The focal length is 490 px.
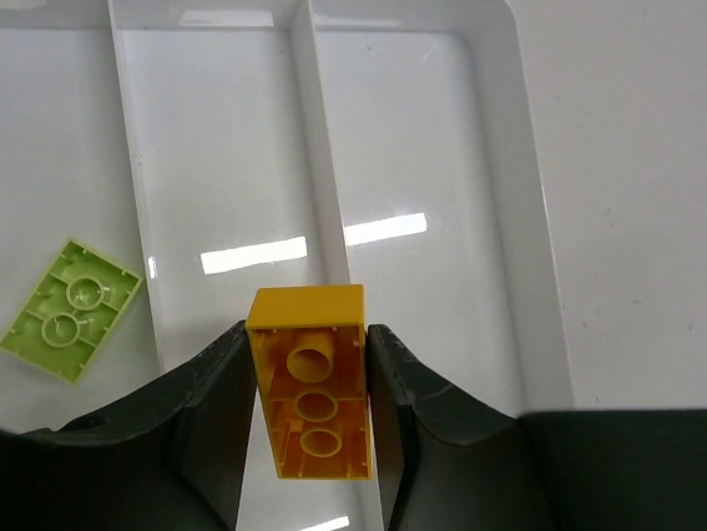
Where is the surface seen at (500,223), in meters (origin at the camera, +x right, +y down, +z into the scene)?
(0.079, -0.022, 0.265)

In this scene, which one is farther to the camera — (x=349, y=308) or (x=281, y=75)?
(x=281, y=75)

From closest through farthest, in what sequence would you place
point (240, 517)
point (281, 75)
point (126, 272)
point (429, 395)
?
1. point (429, 395)
2. point (126, 272)
3. point (240, 517)
4. point (281, 75)

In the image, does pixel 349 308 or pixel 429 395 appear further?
pixel 349 308

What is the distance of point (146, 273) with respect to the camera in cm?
19.7

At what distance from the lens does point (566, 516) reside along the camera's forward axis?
0.03m

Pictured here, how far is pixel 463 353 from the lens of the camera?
0.26 metres

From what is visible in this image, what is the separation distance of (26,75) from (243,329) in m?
0.16

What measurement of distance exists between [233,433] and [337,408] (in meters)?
0.04

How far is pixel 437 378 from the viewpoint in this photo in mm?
100

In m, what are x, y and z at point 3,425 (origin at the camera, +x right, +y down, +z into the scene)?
(-0.139, 0.063, 0.186)

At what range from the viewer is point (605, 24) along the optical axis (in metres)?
0.31

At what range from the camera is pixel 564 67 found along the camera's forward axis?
0.30m

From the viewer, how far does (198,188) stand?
0.22m

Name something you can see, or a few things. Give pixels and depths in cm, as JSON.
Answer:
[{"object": "white tray", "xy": [424, 124], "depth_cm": 25.9}, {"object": "yellow brick", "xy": [312, 410], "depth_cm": 14.2}, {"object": "green brick", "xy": [69, 308], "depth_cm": 18.0}]

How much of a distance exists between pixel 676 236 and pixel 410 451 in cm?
31.9

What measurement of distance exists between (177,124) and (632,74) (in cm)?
28.0

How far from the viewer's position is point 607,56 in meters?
0.31
